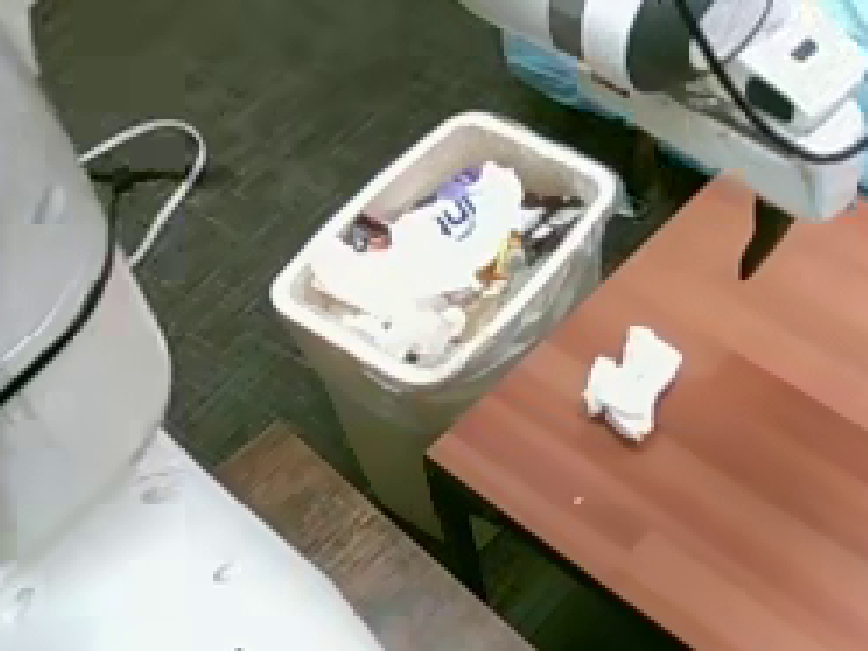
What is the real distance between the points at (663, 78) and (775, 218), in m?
0.206
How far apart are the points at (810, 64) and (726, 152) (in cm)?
9.3
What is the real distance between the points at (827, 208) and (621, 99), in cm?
15.8
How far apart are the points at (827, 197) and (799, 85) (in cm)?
7.5
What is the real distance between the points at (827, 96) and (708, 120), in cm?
9.5
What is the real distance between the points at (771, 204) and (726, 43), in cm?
18.2
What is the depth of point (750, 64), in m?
0.745
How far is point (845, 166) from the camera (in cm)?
78.2
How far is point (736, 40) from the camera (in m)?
0.683
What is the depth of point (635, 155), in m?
0.902
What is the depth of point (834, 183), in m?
0.781
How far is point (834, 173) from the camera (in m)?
0.776
